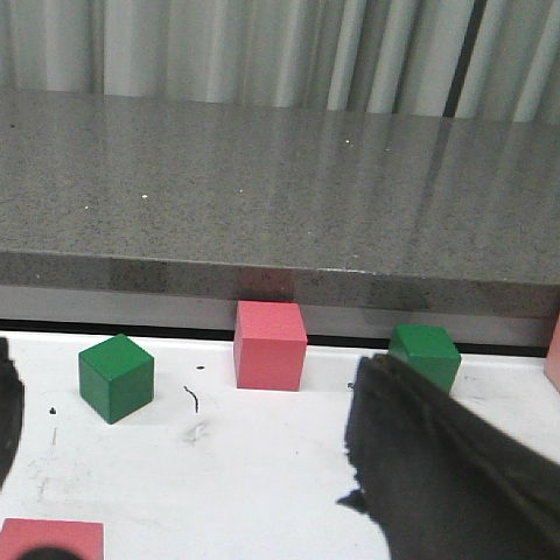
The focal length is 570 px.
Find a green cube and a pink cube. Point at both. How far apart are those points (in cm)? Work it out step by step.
Green cube: pixel (117, 370), depth ≈ 48.8 cm
Pink cube: pixel (270, 347), depth ≈ 52.4 cm
Offset across the image ≈ 13.6 cm
Depth offset = 52.4 - 48.8 = 3.6 cm
Straight-line distance = √(offset across the image² + depth offset²) = √(13.6² + 3.6²) = 14.1 cm
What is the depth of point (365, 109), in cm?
117.8
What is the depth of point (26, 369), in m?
0.56
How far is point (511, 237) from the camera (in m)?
0.66
